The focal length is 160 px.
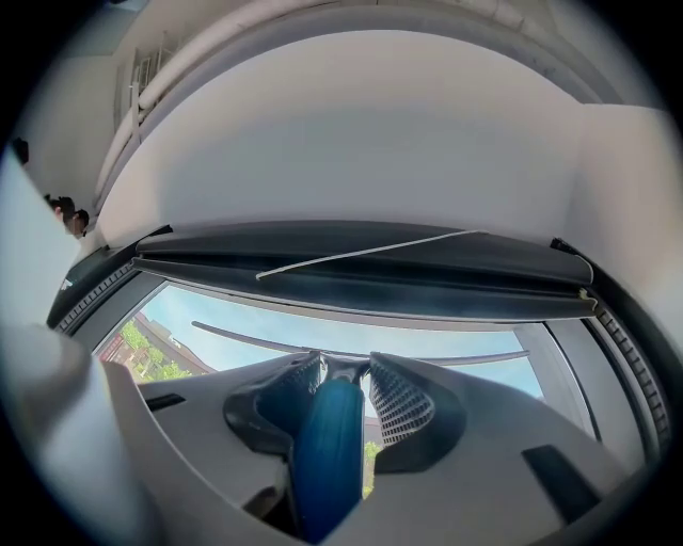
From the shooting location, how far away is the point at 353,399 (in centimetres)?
8.6

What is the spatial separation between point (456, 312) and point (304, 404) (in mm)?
118

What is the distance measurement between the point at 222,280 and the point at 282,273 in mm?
60

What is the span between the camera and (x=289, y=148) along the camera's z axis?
0.193 meters

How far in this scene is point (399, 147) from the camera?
17.1 cm

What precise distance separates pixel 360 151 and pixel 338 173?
4.1 centimetres

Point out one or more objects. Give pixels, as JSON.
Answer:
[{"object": "squeegee", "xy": [327, 458]}]

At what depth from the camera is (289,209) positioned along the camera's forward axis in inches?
9.61

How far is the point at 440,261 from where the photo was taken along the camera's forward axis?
11.2 centimetres

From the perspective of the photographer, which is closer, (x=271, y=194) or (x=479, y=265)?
(x=479, y=265)

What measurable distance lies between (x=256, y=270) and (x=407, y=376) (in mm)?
131

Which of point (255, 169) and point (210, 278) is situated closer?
point (210, 278)

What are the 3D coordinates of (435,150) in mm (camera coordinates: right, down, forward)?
(118, -159, 163)

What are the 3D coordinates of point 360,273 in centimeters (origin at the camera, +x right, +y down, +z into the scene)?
(1.1, 0.0, 11.5)

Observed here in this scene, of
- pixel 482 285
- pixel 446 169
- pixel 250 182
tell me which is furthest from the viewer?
pixel 250 182

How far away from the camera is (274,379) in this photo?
0.065 m

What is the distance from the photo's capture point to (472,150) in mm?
149

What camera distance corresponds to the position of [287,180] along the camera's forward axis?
0.721 feet
